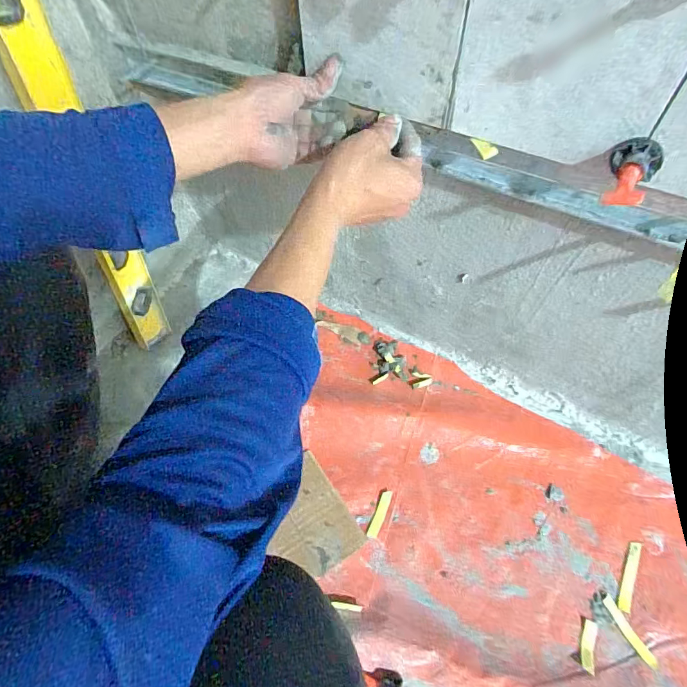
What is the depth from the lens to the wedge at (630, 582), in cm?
50.1
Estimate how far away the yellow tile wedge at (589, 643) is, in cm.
46.4
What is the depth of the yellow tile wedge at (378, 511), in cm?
55.4
